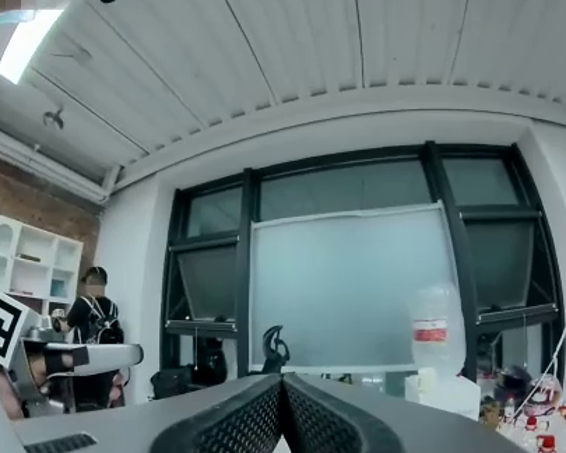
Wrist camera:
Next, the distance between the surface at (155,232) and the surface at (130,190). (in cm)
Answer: 77.5
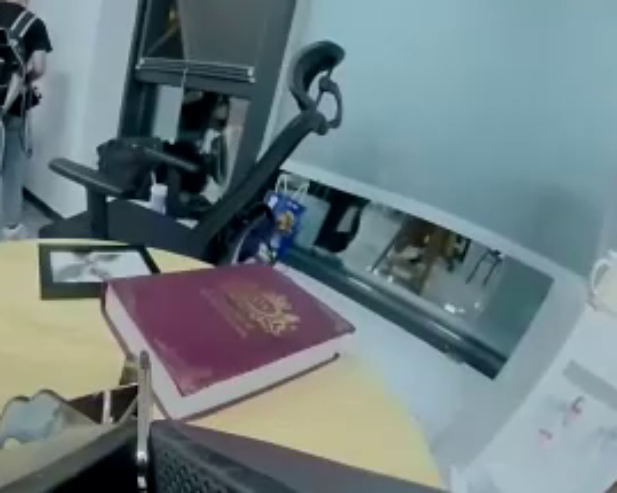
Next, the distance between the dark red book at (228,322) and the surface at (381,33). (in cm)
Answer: 131.7
